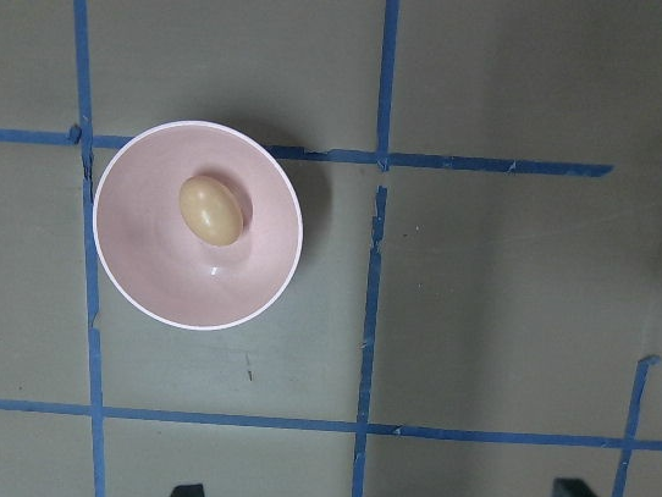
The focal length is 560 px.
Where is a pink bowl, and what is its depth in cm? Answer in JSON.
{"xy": [189, 283], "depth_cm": 44.6}
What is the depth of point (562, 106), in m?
0.432
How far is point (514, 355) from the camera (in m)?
0.483
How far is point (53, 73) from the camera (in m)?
0.434
